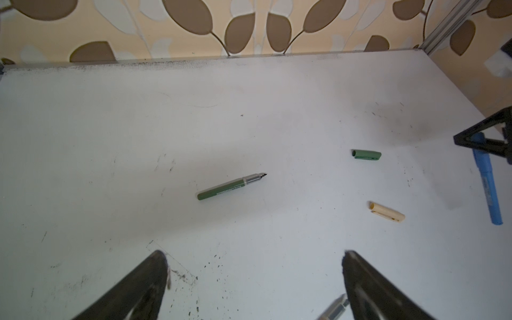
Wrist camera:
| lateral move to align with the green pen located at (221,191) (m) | left 0.05 |
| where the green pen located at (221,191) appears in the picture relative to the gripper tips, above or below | above |
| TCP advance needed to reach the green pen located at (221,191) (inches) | 7 |
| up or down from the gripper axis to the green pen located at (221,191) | down |
